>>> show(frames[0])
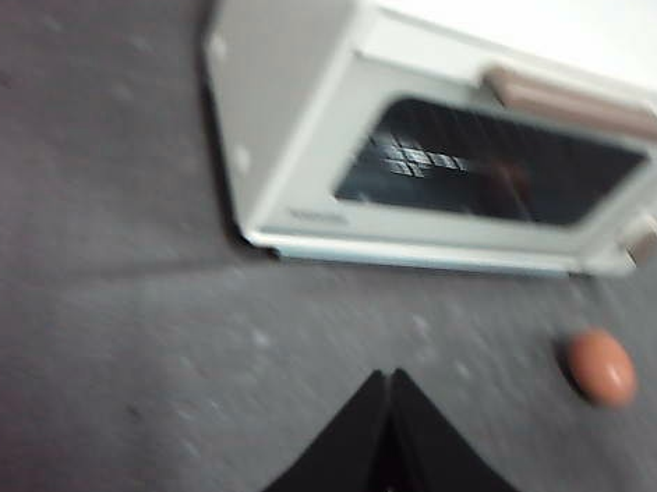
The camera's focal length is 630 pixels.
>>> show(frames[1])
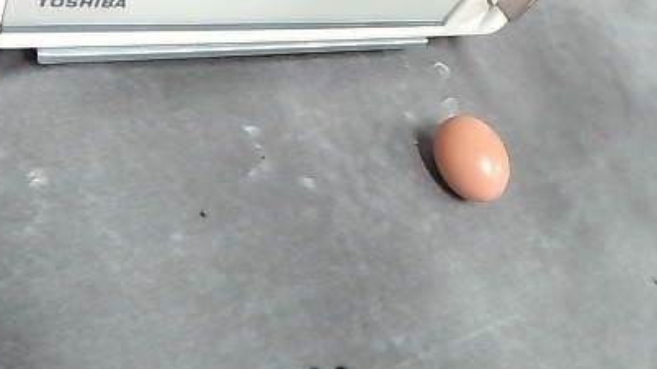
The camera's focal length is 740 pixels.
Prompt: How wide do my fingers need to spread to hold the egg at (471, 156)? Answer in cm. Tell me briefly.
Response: Close to 4.6 cm.

